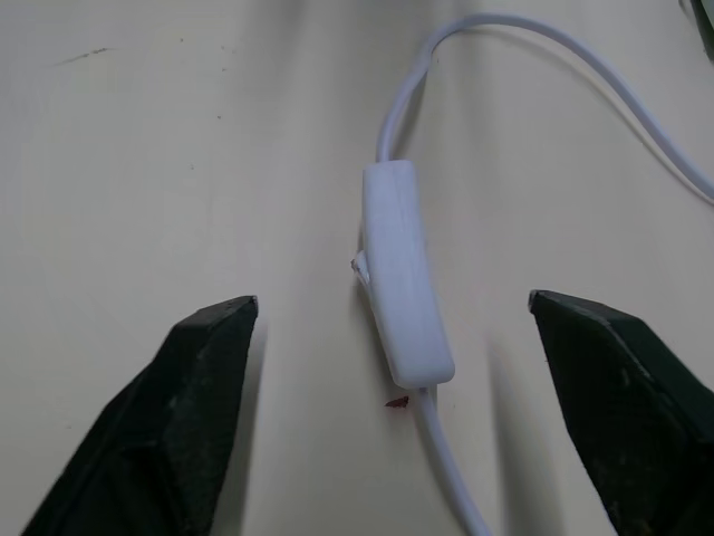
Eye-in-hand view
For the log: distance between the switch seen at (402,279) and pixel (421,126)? about 9.0 cm
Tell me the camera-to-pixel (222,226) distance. about 13.3 cm
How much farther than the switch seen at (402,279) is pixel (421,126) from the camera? about 6.7 cm
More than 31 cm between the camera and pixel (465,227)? nope
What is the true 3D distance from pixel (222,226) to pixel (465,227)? about 8.2 cm
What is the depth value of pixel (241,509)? about 10.1 cm
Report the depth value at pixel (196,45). about 16.4 cm
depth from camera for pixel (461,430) about 12.1 cm
